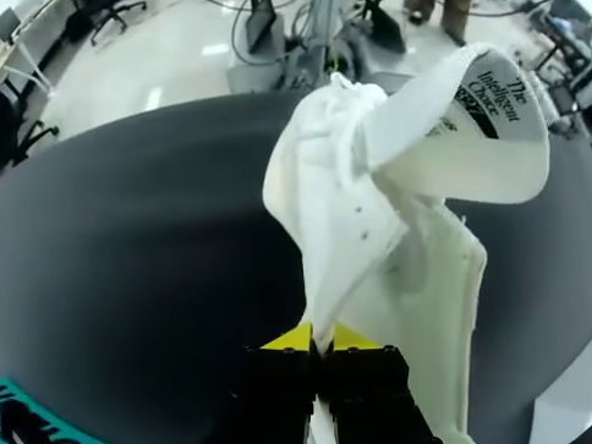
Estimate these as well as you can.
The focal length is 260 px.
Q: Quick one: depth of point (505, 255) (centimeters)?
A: I'd estimate 21.1 centimeters.
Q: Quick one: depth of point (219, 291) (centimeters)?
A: I'd estimate 20.2 centimeters.
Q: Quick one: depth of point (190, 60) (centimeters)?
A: I'd estimate 124.5 centimeters.
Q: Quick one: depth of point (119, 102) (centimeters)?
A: I'd estimate 118.7 centimeters.
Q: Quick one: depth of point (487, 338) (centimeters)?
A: I'd estimate 18.8 centimeters.
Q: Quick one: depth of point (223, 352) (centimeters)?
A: I'd estimate 18.8 centimeters.
